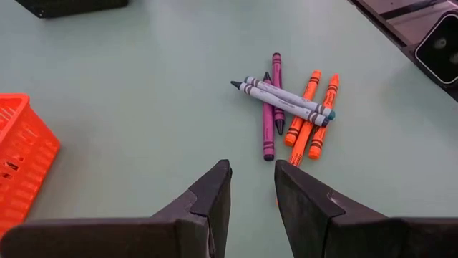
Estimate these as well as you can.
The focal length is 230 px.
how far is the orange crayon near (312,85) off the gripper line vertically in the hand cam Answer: 0.023 metres up
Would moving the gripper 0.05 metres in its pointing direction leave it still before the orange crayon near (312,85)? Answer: yes
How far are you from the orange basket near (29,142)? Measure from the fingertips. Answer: approximately 0.175 metres
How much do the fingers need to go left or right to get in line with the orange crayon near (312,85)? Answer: 0.063 metres to the right
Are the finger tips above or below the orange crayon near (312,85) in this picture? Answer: below
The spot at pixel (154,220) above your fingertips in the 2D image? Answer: no
